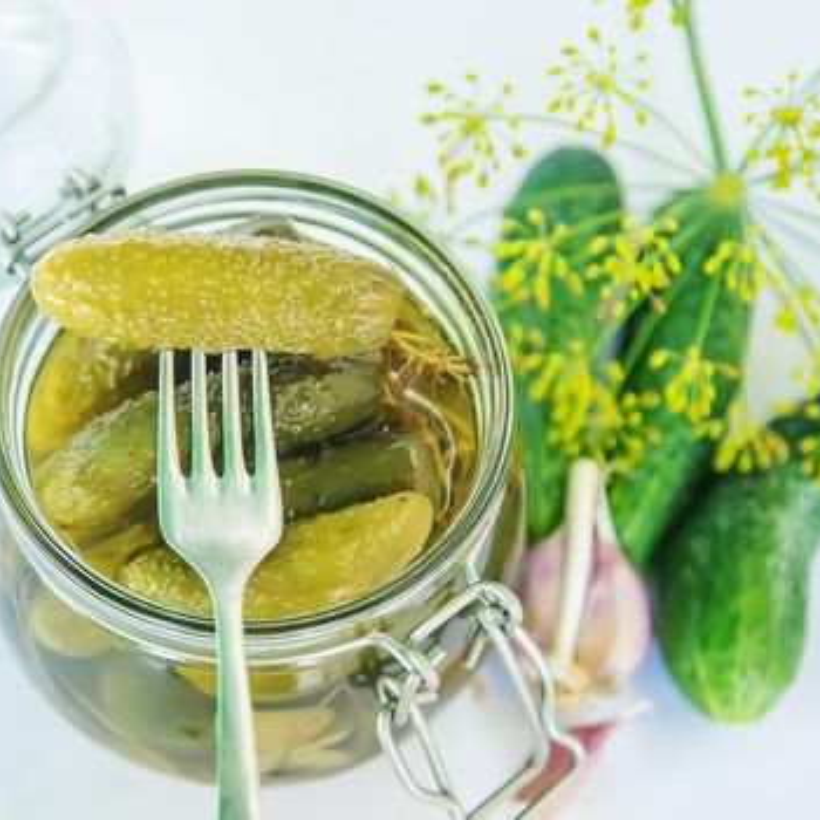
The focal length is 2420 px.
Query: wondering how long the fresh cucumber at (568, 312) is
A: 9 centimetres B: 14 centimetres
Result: A
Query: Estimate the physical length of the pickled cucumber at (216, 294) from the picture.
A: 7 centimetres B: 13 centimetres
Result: A
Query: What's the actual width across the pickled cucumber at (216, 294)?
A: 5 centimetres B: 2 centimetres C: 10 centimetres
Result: B
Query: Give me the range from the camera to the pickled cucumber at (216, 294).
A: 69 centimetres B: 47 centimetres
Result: B
